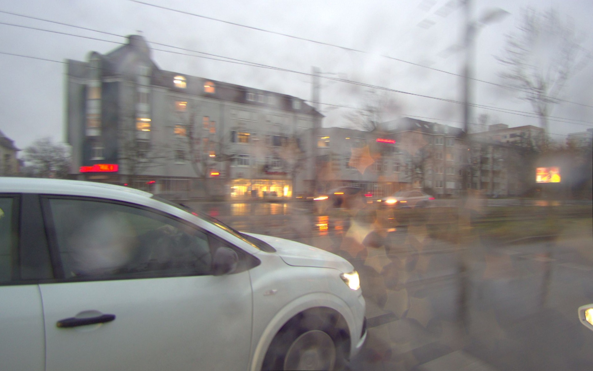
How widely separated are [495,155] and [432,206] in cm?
1327

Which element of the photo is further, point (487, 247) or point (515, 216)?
point (515, 216)

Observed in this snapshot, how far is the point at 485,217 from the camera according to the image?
48.0 feet

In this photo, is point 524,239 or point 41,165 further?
point 41,165

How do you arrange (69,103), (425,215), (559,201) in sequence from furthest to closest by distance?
(69,103) > (559,201) > (425,215)

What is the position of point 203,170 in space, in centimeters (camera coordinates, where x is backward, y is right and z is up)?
(-3709, -1164, 197)

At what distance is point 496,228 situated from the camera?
10.1 metres

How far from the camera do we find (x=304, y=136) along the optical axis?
5033 centimetres

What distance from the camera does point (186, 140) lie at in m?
41.0

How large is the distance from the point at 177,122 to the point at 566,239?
40616mm

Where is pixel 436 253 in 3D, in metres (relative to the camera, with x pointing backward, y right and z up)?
(-7.09, 3.21, -1.46)

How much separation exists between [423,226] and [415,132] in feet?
179

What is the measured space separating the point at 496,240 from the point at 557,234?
2.98 m

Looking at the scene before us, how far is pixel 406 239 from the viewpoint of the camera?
28.1 ft

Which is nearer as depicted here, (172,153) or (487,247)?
(487,247)

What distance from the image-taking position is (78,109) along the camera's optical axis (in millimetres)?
35685

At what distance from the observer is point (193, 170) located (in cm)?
4143

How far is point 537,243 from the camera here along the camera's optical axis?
28.9ft

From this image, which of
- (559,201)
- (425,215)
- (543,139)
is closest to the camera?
(543,139)

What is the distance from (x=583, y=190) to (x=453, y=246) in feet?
218

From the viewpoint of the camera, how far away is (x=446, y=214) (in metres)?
16.3

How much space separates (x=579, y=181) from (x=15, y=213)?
257 feet

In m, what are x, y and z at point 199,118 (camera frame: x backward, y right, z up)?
(-41.87, -13.72, 9.12)
